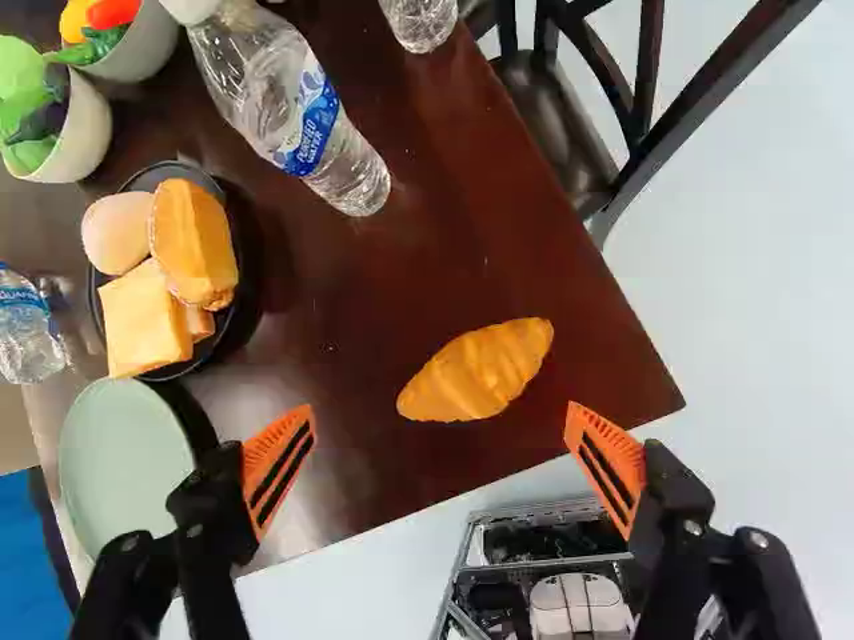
estimated depth of the long bun (centimetres): 31
distance from camera to the black plate (centimetres): 37
the croissant depth from viewpoint (centimetres): 24
the pale roll range from camera (centimetres): 35
the croissant grip opening (centimetres): 7
real length of the croissant (centimetres): 12
